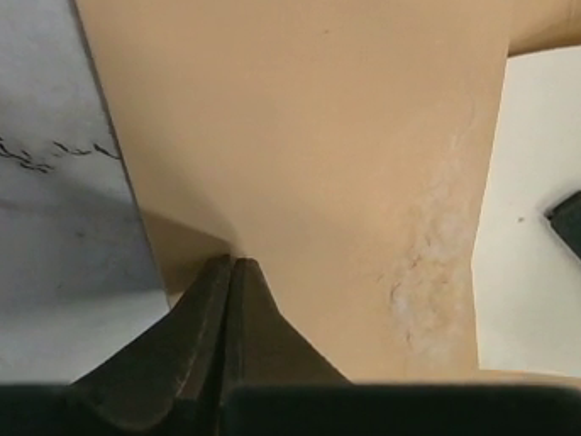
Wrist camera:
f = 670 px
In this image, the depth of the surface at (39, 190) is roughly 12 cm.
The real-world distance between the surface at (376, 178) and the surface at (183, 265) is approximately 5 cm.
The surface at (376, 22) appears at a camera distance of 13 cm.
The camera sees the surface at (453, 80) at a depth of 15 cm.
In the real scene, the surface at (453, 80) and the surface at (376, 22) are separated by 3 cm, point to point.
